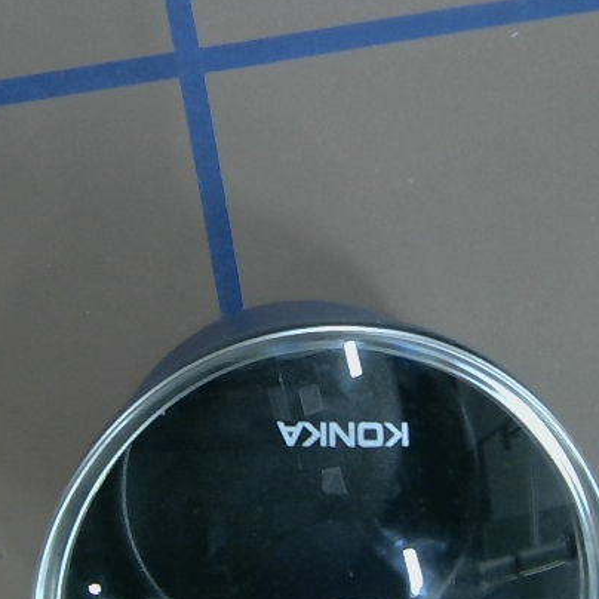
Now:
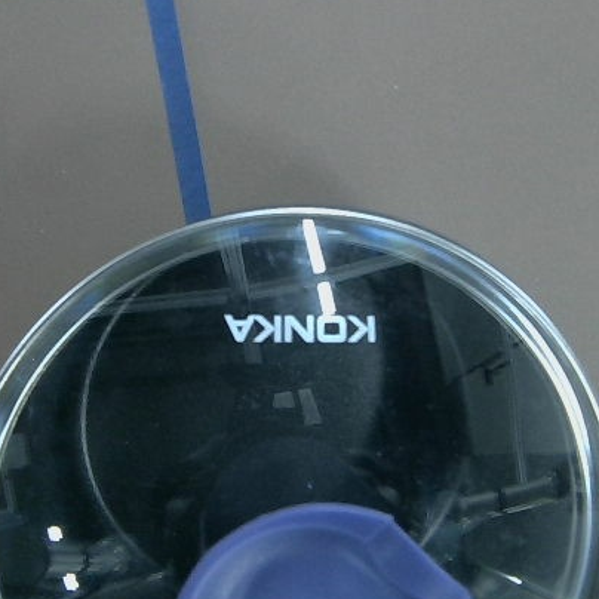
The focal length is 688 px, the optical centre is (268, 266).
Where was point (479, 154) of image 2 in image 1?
[487, 241]
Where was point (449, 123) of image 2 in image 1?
[460, 213]
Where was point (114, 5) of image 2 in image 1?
[156, 109]
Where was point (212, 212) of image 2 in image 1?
[244, 300]
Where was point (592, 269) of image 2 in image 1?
[590, 344]
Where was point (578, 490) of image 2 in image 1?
[584, 553]
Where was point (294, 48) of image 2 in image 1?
[318, 146]
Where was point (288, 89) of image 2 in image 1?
[313, 183]
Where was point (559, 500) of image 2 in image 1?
[563, 566]
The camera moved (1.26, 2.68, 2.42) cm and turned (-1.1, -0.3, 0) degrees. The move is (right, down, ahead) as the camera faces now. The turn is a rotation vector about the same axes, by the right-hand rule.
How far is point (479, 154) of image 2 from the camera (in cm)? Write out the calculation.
Same point in image 1: (487, 241)
Lens distortion: small
With the camera's turn undone = (487, 241) rotated by (1.1, 0.3, 0) degrees = (491, 228)
Parallax in y = 228 - 154 = 74 px
Pixels from centre = 228 - 266 = -38 px
Depth = (focal length * move down - pixels from centre * move ahead) / parallax = (688 * 2.68 - (-38) * 2.42) / 74 = (1843.84 - (-91.96)) / 74 = 1935.8 / 74 = 26.2 cm
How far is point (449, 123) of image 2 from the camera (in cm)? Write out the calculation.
Same point in image 1: (460, 213)
Lens distortion: small
With the camera's turn undone = (460, 213) rotated by (1.1, 0.3, 0) degrees = (464, 200)
Parallax in y = 200 - 123 = 77 px
Pixels from centre = 200 - 266 = -66 px
Depth = (focal length * move down - pixels from centre * move ahead) / parallax = (688 * 2.68 - (-66) * 2.42) / 77 = (1843.84 - (-159.72)) / 77 = 2003.56 / 77 = 26.0 cm
